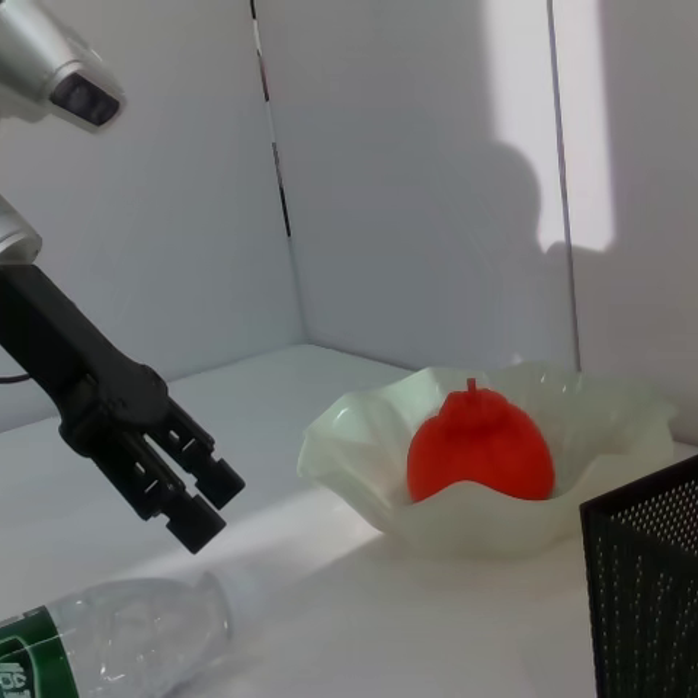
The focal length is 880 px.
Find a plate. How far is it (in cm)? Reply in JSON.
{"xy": [354, 452], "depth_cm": 58.0}
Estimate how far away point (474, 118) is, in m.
0.670
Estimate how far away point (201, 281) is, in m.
0.947
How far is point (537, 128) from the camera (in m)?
0.618
